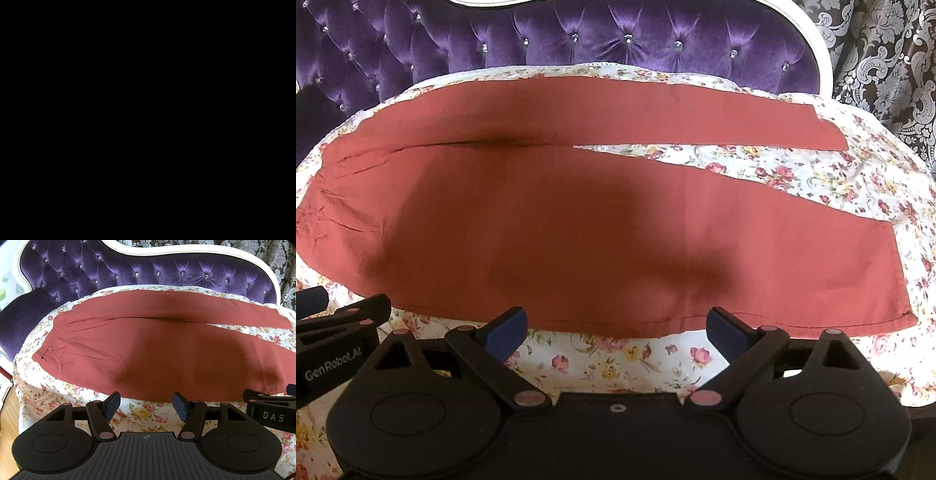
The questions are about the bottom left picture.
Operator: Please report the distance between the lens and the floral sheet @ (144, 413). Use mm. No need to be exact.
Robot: 231mm
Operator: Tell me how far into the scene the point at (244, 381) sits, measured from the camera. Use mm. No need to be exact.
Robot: 216mm
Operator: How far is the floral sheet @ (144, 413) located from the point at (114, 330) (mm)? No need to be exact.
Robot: 204mm
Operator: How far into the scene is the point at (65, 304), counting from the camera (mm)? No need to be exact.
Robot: 512mm
